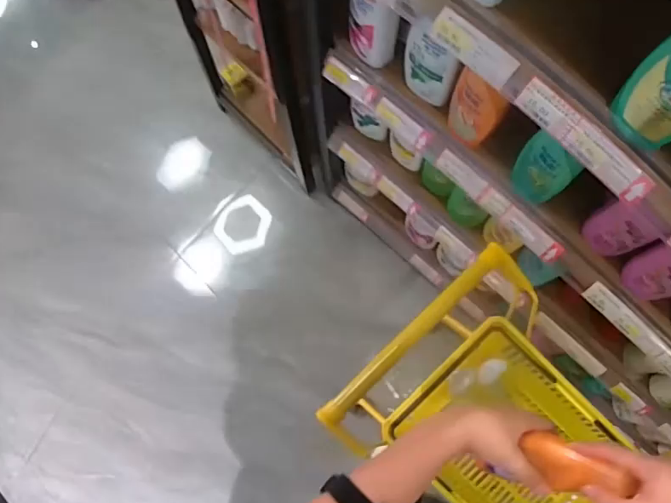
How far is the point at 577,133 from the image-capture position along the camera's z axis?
1.449ft

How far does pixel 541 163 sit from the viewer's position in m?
0.584

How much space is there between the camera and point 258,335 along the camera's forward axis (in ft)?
4.403

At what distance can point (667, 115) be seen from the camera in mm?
361

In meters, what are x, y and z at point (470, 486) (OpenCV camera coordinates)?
(0.222, 0.412, 0.831)

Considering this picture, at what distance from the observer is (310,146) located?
1.254 meters

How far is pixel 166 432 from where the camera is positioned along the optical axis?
1.253 metres

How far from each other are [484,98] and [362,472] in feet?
1.425

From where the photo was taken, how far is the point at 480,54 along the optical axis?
47.3 cm

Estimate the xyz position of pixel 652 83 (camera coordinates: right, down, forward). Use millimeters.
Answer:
(242, -143, 348)

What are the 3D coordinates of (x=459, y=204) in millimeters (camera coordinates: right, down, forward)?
(217, -84, 913)

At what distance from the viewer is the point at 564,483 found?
1.262ft

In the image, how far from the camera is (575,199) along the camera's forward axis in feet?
2.026
